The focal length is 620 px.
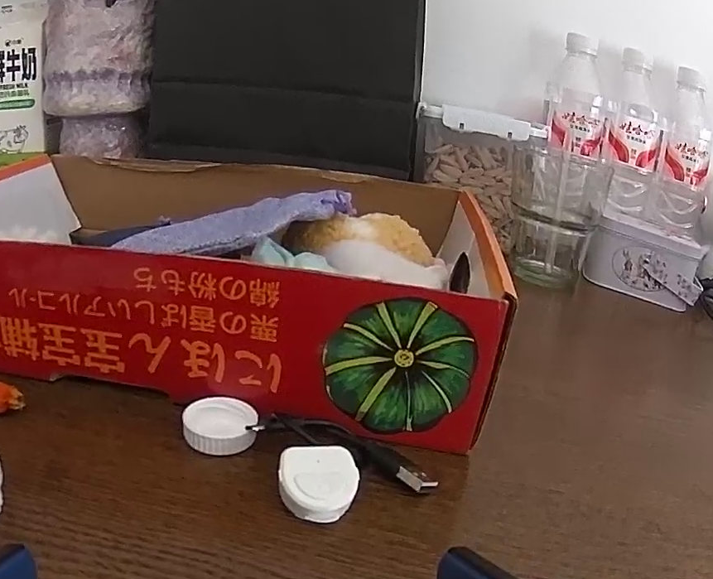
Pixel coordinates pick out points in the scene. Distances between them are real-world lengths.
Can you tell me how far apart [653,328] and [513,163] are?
0.181 meters

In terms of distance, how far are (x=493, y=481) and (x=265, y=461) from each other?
0.094 metres

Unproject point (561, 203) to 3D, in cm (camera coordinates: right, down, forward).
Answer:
(17.7, -7.8, 50.6)

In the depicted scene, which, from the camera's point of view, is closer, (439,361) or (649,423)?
(439,361)

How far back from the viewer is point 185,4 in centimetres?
54.1

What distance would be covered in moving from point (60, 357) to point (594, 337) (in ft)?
1.118

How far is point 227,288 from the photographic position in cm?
23.3

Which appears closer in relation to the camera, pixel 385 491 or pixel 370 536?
pixel 370 536

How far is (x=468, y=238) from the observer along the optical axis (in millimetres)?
371

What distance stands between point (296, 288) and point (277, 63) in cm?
38.4

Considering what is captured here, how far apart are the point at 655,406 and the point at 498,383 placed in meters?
0.101

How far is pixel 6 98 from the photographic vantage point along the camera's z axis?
0.603 meters

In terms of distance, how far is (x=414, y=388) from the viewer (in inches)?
9.52

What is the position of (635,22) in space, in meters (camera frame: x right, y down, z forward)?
(0.308, -0.296, 0.573)

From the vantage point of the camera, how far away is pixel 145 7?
568 millimetres

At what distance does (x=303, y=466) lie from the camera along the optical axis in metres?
0.210

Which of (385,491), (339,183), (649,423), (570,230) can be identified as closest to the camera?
(385,491)

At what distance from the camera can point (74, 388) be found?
26.0 cm

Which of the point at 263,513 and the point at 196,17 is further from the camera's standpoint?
the point at 196,17

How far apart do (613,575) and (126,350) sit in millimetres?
216

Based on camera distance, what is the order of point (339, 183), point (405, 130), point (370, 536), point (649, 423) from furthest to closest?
point (405, 130) → point (339, 183) → point (649, 423) → point (370, 536)

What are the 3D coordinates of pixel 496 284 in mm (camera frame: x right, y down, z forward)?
(58, -3, 250)

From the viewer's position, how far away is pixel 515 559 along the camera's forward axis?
19.8cm
